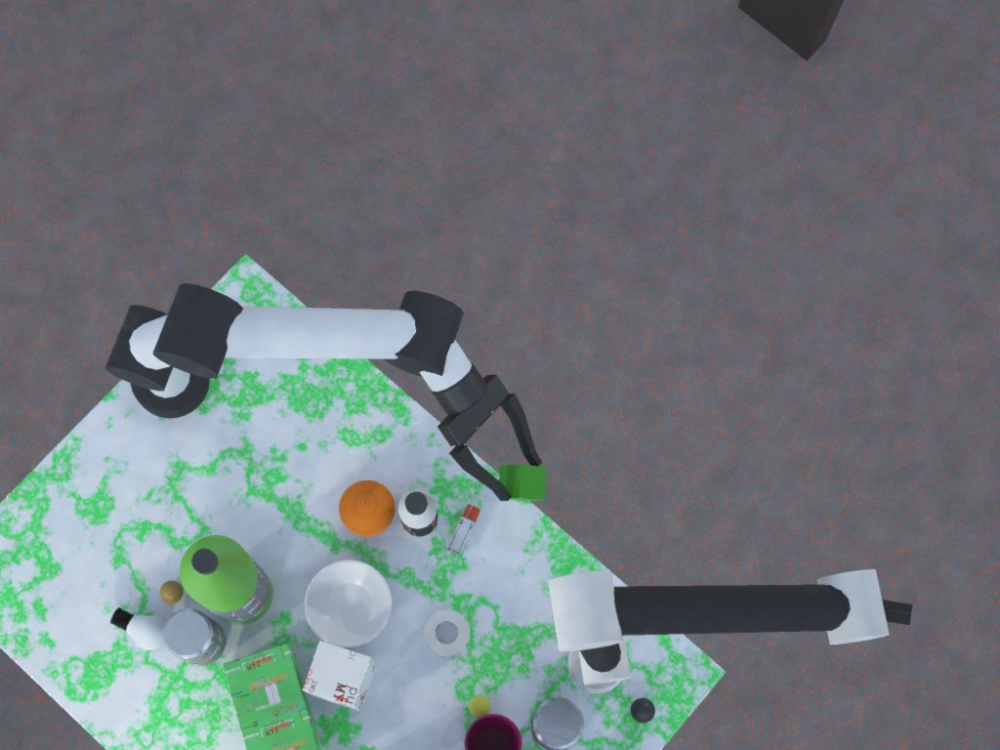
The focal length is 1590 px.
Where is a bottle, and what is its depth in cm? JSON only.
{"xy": [418, 513], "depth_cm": 211.0}
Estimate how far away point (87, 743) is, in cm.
304.5
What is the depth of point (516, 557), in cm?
223.4
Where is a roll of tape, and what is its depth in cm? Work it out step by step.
Pixel: (441, 619)
Opposite edges: (446, 609), (446, 656)
Size in the image = 656 - 609 = 47 px
Physical size ≈ 6.4 cm
Distance = focal length × physical size / size in the image = 1590 × 6.4 / 47 = 216.5 cm
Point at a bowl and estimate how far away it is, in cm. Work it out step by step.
Pixel: (348, 604)
Opposite edges: (305, 604), (391, 604)
Size in the image = 391 - 305 = 86 px
Physical size ≈ 11.8 cm
Distance = focal length × physical size / size in the image = 1590 × 11.8 / 86 = 218.2 cm
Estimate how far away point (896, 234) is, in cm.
333.3
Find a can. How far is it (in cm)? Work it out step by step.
Pixel: (193, 637)
Opposite edges: (182, 660), (205, 615)
Size in the image = √((205 - 182)² + (660 - 615)²) = 51 px
Physical size ≈ 6.4 cm
Distance = focal length × physical size / size in the image = 1590 × 6.4 / 51 = 199.5 cm
